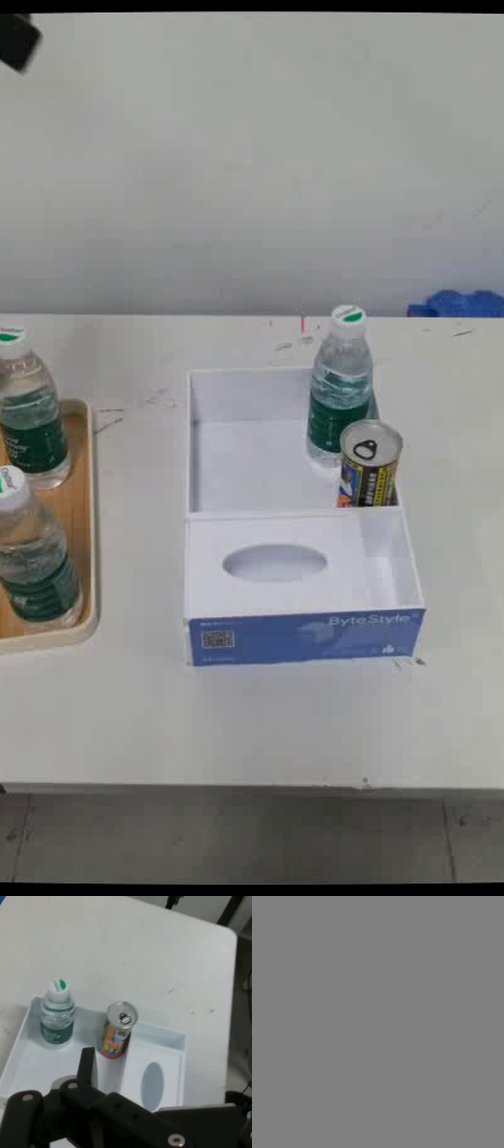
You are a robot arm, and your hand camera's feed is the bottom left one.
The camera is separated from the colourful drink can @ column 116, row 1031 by 587 millimetres.
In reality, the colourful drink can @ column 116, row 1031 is 46 millimetres wide.
